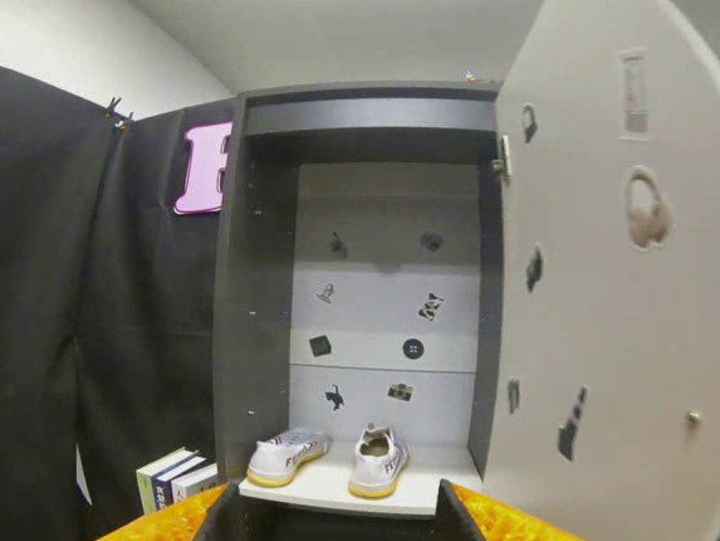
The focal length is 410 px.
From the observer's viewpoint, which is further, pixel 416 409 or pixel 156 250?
pixel 156 250

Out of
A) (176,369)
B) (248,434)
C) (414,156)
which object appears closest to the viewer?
(248,434)

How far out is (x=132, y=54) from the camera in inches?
54.52

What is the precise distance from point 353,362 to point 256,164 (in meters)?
0.427

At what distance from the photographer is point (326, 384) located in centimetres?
72.9

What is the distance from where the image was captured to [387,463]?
0.497 metres

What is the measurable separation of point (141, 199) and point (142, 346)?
0.450 m

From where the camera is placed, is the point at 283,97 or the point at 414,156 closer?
the point at 283,97

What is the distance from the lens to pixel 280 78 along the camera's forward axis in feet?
6.954

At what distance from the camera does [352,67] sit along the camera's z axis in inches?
78.37

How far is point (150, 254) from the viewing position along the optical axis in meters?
0.969

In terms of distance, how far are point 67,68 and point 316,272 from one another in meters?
1.367

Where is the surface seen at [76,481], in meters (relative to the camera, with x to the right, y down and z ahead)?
(-0.789, 0.628, 0.785)

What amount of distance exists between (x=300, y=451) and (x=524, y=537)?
0.508m

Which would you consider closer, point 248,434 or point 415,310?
point 248,434

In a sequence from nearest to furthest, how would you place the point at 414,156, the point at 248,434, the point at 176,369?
the point at 248,434 → the point at 414,156 → the point at 176,369

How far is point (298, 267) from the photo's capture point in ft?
2.539

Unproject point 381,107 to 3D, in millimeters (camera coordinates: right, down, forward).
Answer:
(31, -269, 547)

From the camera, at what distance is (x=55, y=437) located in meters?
0.765

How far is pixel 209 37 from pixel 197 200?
1.487m

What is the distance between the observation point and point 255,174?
0.583 m

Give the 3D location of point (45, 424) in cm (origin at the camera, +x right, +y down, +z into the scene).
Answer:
(-80.5, 41.2, 75.1)

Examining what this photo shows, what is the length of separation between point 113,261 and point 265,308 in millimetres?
599
